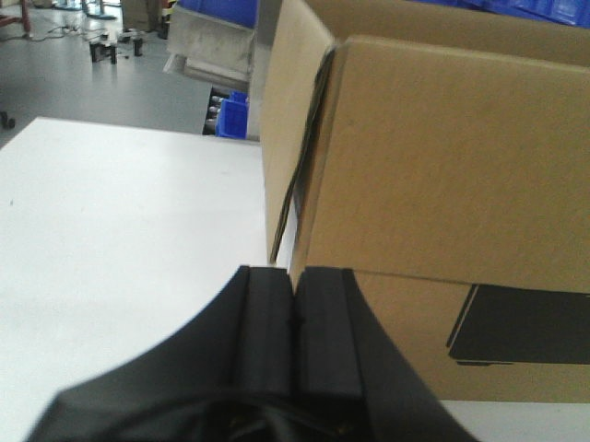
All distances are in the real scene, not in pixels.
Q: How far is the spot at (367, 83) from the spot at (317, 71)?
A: around 2.5 cm
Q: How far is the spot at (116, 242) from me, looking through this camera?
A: around 46.8 cm
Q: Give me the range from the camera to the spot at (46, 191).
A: around 53.7 cm
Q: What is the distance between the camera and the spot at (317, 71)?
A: around 22.5 cm
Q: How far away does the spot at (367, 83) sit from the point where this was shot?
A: around 21.9 cm
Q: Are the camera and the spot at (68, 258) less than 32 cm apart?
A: no
